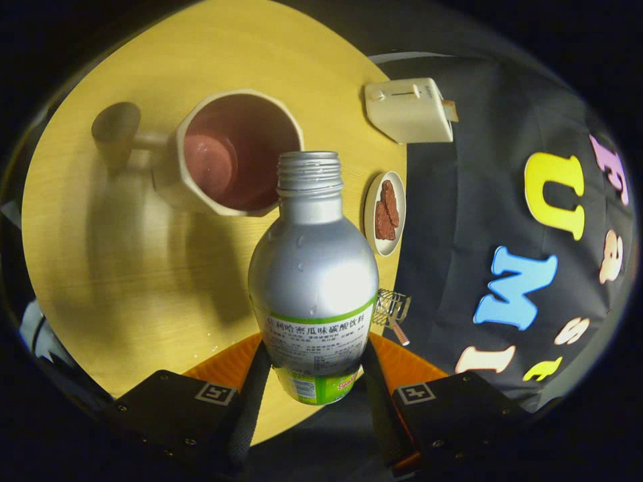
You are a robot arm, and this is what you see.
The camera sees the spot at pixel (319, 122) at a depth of 31.6 centimeters.
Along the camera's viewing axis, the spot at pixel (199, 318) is 20.7 centimeters out.
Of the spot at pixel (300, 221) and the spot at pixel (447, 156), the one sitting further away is the spot at pixel (447, 156).
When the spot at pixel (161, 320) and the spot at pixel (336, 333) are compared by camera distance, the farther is the spot at pixel (161, 320).
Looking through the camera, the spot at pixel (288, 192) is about 8.2 centimeters away.
